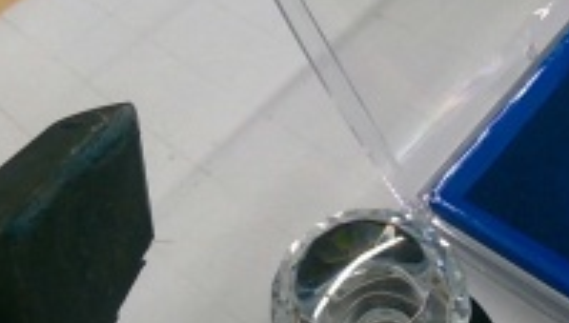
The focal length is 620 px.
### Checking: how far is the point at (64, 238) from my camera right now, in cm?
8.0 cm

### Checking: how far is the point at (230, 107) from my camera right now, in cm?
23.1 cm

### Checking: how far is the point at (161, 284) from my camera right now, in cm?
19.6 cm

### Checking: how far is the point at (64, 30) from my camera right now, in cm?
28.3 cm

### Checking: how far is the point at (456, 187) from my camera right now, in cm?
17.0 cm

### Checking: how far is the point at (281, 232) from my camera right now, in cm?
19.5 cm

